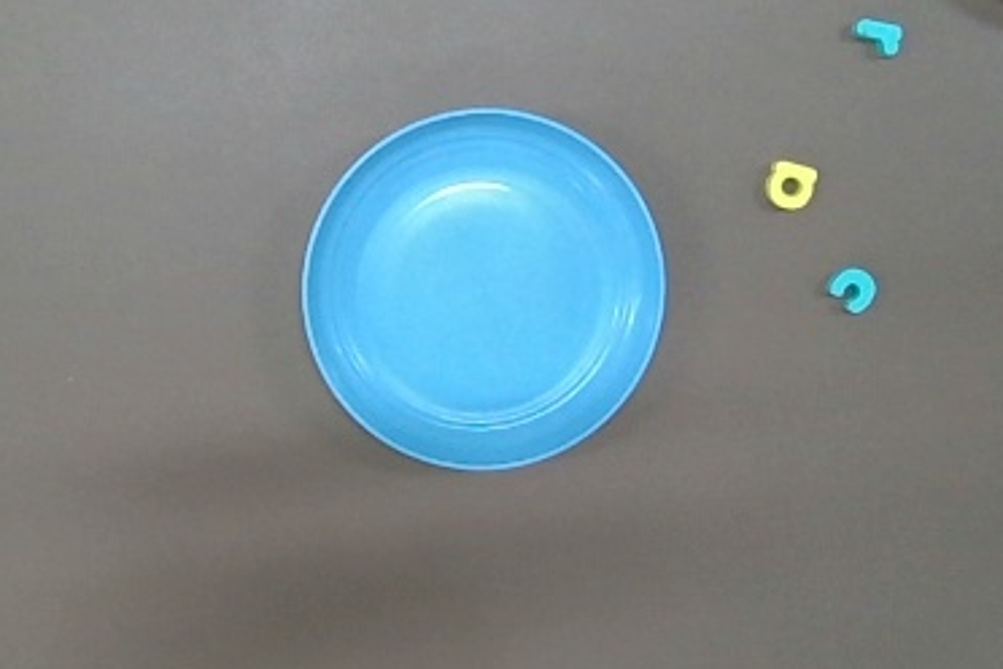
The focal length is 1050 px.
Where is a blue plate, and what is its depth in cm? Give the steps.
Pixel: (486, 257)
Edge pixels: (303, 288), (664, 288)
Span in the image = 664 - 303 = 361 px
True span ≈ 19.7 cm
Distance = focal length · true span / span in the image = 1050 · 19.7 / 361 = 57.3 cm
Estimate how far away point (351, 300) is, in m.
0.58
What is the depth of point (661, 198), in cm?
58.6
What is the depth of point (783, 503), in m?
0.61
